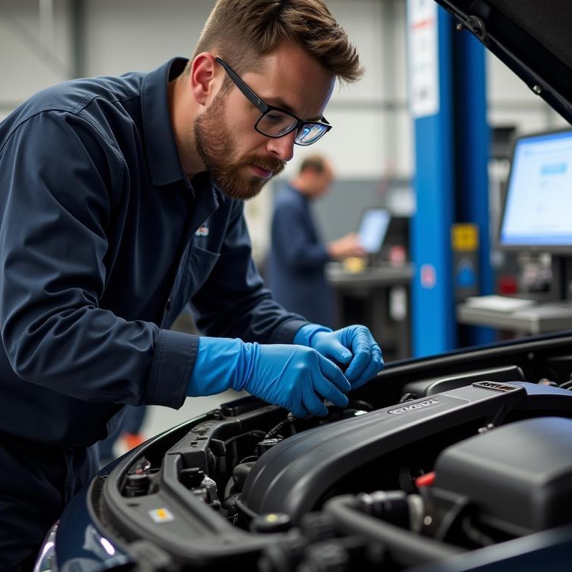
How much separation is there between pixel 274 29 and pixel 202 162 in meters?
0.28

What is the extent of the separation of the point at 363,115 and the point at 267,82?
1058 centimetres

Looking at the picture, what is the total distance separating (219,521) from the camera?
38.5 inches

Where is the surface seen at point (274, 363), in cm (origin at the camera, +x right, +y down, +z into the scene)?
(-2, 12, 139)

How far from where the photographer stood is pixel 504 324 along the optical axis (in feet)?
9.67

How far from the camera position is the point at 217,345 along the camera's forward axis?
1375 millimetres

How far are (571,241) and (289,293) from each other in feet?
8.76

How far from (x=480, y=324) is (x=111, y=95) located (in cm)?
237

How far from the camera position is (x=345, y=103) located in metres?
11.7

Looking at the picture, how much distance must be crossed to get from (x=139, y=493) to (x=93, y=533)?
12 centimetres

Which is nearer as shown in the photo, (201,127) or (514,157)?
(201,127)

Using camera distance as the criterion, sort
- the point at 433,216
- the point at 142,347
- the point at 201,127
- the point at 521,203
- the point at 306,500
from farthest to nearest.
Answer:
the point at 433,216 → the point at 521,203 → the point at 201,127 → the point at 142,347 → the point at 306,500

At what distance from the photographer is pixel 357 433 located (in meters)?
1.19

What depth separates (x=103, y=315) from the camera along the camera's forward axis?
128 cm

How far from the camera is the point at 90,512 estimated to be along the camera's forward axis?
1093 millimetres

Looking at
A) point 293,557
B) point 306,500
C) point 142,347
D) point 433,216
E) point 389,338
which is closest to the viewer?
point 293,557

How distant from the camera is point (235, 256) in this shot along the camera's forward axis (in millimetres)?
1949

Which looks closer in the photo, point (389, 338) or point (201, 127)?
point (201, 127)

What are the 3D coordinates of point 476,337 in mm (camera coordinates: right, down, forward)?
(812, 221, 3771)

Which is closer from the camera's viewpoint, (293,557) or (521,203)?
(293,557)

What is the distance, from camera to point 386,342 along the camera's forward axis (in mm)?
6778

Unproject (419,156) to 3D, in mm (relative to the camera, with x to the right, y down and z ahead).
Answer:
(580, -564, 3852)

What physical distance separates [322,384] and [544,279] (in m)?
2.24
